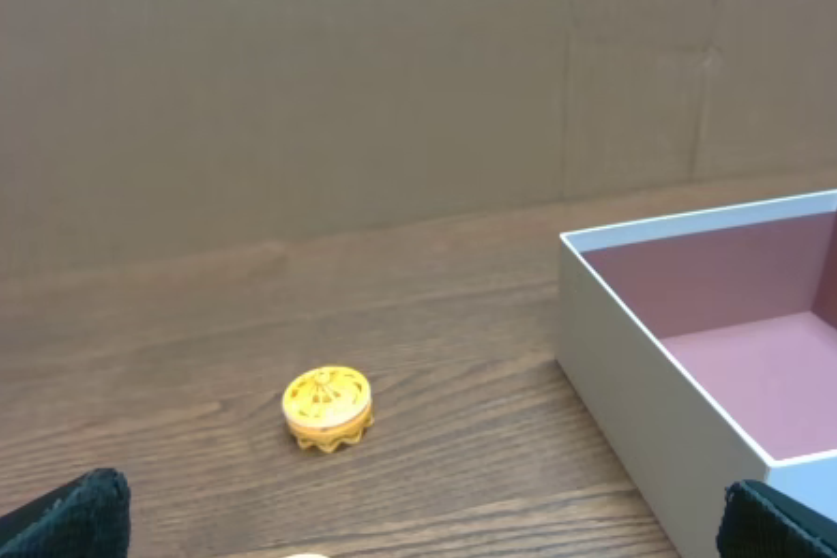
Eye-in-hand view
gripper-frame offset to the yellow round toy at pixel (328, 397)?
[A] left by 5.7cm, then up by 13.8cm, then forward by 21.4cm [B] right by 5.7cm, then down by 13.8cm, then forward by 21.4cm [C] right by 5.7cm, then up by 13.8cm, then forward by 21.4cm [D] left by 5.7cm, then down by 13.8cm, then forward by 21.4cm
D

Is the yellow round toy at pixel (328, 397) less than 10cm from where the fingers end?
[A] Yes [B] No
B

